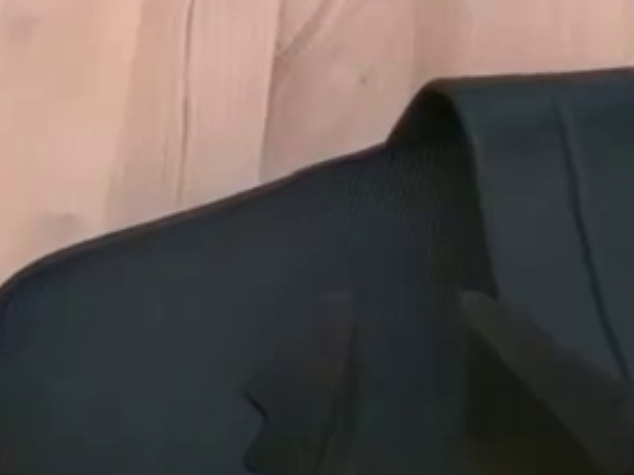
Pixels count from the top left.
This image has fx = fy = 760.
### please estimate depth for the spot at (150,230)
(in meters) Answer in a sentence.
The spot at (150,230) lies at roughly 0.22 m from the camera.

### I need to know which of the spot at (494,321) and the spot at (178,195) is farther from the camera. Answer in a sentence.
Comparing how far the spot at (494,321) and the spot at (178,195) are from the camera, the farther is the spot at (178,195).

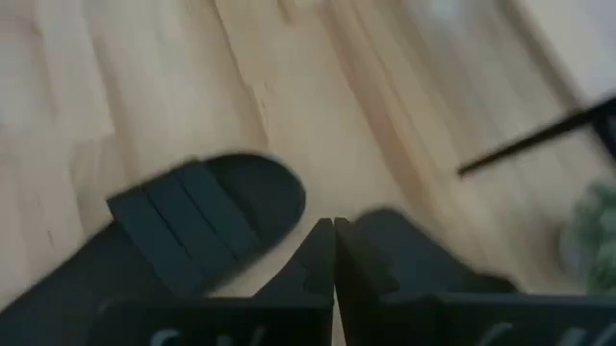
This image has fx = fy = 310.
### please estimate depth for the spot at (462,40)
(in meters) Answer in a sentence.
The spot at (462,40) lies at roughly 0.40 m from the camera.

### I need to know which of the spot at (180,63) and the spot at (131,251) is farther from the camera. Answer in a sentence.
Comparing how far the spot at (180,63) and the spot at (131,251) are from the camera, the farther is the spot at (180,63).

